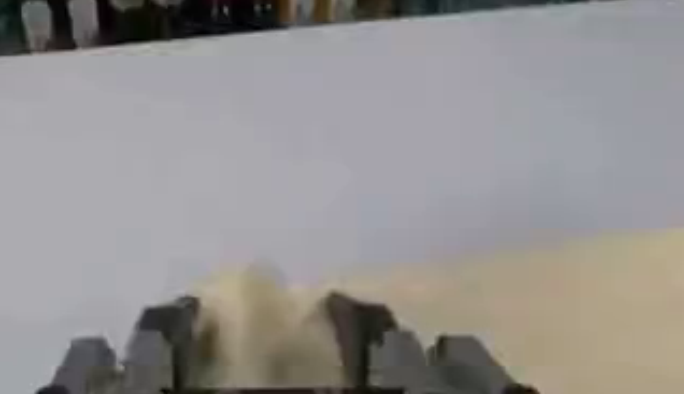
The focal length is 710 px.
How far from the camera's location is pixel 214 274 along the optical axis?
25.1 centimetres

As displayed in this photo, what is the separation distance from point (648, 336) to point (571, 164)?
91 millimetres

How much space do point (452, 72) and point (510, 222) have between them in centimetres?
11.3

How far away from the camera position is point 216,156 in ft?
0.996

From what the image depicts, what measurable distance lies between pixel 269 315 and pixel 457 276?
0.236ft

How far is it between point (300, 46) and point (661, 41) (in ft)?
0.646

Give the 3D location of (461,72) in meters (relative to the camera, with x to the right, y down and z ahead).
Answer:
(0.059, -0.064, 0.375)

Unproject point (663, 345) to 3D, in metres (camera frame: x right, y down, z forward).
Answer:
(0.101, 0.047, 0.250)

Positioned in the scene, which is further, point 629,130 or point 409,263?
point 629,130

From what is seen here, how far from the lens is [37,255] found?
9.82 inches

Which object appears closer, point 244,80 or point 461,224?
point 461,224

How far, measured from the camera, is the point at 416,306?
251 millimetres

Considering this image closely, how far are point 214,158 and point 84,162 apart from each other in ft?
0.182

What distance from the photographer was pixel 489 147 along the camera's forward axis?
325mm

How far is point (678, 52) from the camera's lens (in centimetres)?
40.7

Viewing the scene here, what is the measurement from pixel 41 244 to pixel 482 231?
167mm

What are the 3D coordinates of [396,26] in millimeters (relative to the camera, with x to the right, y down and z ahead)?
(30, -96, 408)

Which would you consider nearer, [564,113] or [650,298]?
[650,298]

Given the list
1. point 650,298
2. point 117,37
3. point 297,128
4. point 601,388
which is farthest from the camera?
point 117,37

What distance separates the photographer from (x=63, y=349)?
219mm

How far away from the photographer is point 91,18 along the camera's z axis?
1.094 metres

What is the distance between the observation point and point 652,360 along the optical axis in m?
0.244

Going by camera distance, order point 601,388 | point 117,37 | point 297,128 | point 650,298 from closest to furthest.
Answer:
point 601,388 → point 650,298 → point 297,128 → point 117,37
